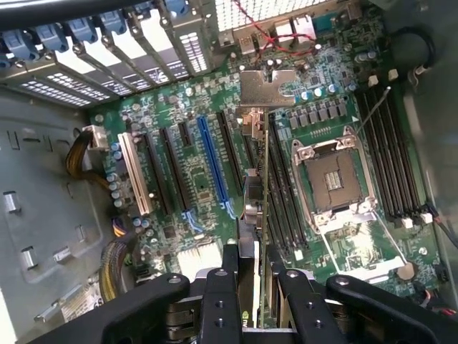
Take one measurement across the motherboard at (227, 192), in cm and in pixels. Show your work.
Actual size ~ 31.1 cm
Opposite edges: (125, 220), (412, 142)
Size in the image = sqrt((412 - 125)**2 + (220 - 142)**2) = 297 px
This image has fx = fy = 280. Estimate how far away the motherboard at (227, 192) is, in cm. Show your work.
Depth = focal length * actual size / size in the image = 280 * 31.1 / 297 = 29.3 cm
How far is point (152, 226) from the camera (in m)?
0.30
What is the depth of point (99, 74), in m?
0.23
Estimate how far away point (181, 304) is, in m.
0.10
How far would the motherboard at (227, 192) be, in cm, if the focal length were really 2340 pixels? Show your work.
Depth = focal length * actual size / size in the image = 2340 * 31.1 / 297 = 245.0 cm
